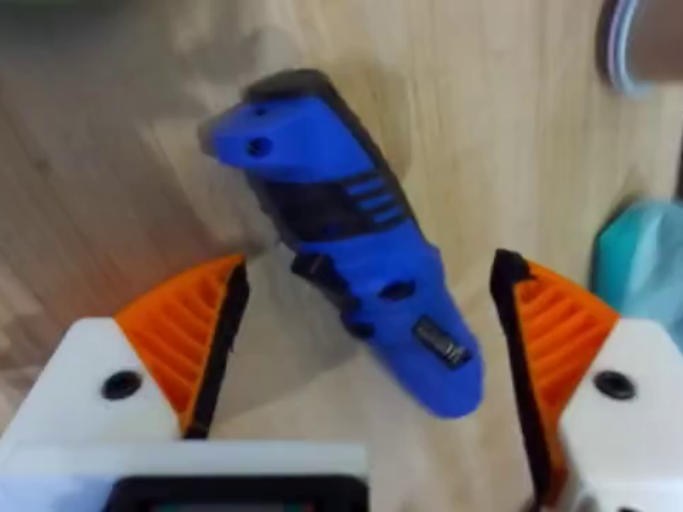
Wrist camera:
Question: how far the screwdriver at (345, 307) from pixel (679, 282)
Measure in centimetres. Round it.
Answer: 28 cm

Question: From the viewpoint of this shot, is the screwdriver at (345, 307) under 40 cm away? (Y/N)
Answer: Y

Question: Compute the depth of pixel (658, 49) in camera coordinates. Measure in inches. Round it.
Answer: 11 in

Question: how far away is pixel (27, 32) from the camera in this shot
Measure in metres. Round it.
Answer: 0.14 m

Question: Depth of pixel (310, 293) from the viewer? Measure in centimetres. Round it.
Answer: 23 cm

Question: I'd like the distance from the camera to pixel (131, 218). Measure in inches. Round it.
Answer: 7 in

